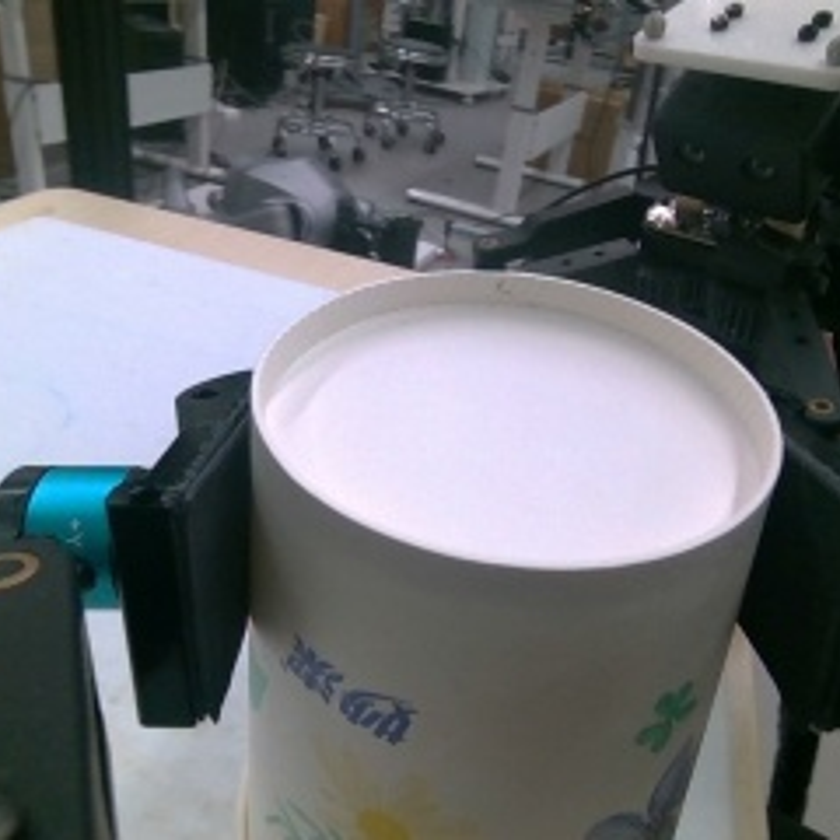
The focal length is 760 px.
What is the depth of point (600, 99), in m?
3.05
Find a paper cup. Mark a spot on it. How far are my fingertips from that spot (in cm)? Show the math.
Where the fingertips would meet: at (478, 469), depth ~ 11.4 cm
Paper cup: at (519, 446), depth ~ 8.6 cm
Ahead = object depth - fingertip depth = 8.6 - 11.4 = -2.8 cm
Right of the fingertips ~ 0.2 cm
Down from the fingertips ~ -0.4 cm
Distance = sqrt(ahead**2 + right**2 + down**2) = sqrt((-2.8)**2 + 0.2**2 + (-0.4)**2) = 2.8 cm
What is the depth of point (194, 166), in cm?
267.0
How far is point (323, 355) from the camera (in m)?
0.10
